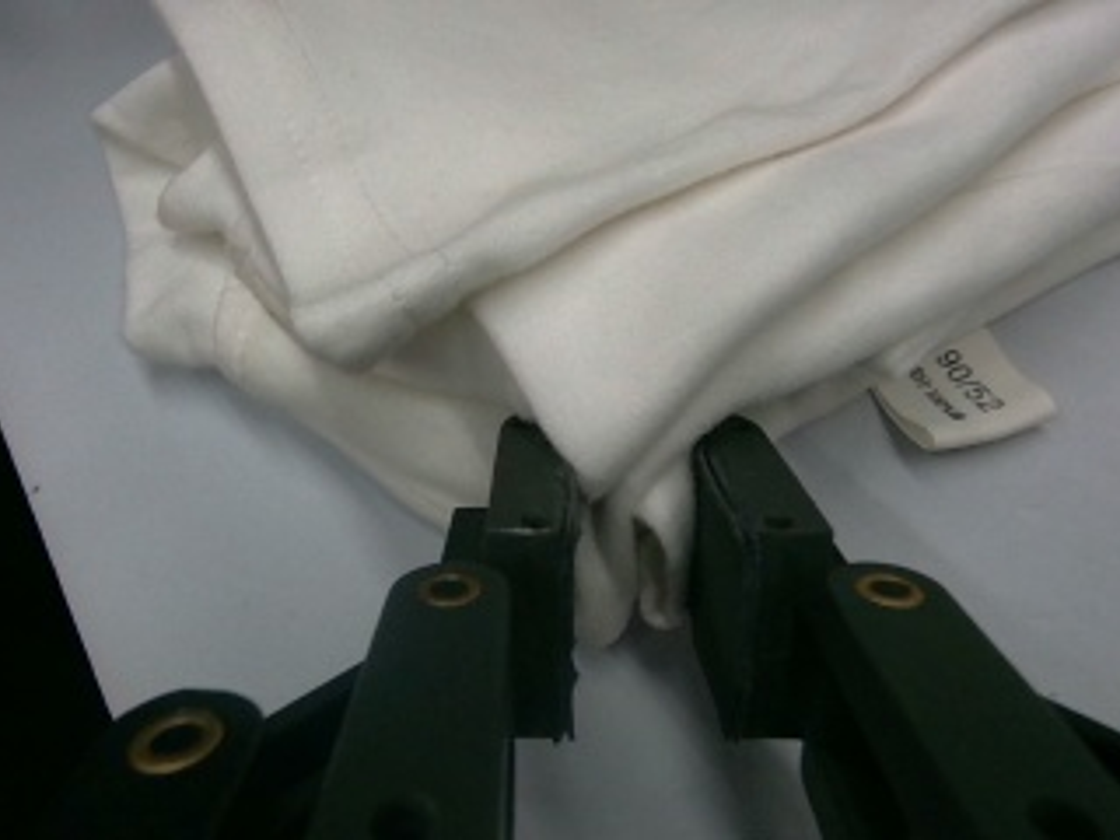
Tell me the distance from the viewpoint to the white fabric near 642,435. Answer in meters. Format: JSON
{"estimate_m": 0.090}
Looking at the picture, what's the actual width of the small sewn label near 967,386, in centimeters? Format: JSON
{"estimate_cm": 1.8}
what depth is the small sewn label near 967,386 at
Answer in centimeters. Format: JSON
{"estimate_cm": 9.7}
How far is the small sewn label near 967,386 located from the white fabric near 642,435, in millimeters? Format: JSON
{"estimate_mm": 44}
